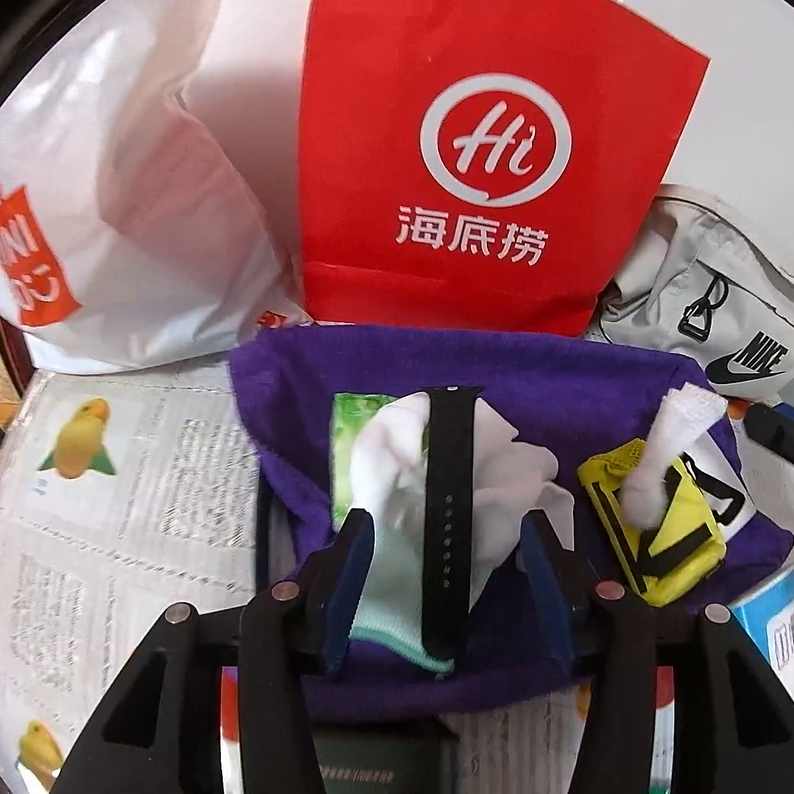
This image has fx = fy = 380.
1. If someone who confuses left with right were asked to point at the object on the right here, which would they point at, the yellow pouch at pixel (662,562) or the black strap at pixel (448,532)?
the black strap
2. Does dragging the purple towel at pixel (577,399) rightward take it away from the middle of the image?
yes
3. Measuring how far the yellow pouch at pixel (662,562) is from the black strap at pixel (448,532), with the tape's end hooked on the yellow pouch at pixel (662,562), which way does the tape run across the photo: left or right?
left
